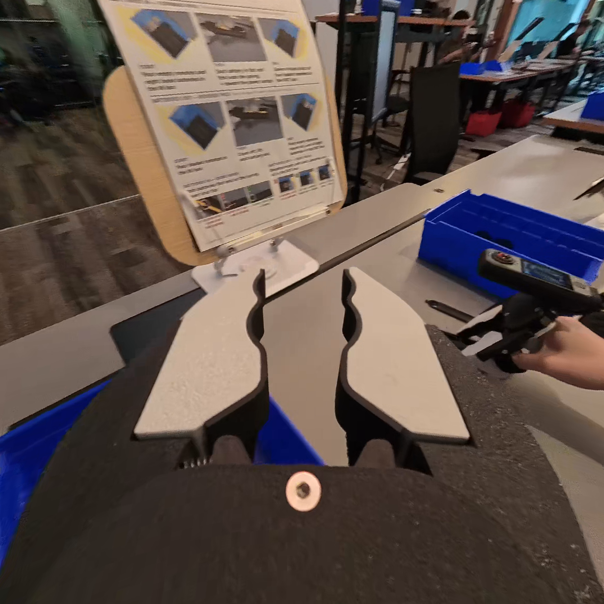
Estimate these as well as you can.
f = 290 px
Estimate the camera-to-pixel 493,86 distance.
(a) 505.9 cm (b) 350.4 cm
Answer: (b) 350.4 cm
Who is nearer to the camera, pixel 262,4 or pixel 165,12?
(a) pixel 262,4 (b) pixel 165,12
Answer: (b) pixel 165,12
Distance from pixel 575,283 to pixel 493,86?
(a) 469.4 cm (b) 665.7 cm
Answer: (a) 469.4 cm
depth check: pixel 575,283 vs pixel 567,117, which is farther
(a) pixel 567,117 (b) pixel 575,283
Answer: (a) pixel 567,117
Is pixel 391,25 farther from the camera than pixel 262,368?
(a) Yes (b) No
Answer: (a) Yes
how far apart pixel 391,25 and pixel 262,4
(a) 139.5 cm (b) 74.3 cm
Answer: (b) 74.3 cm
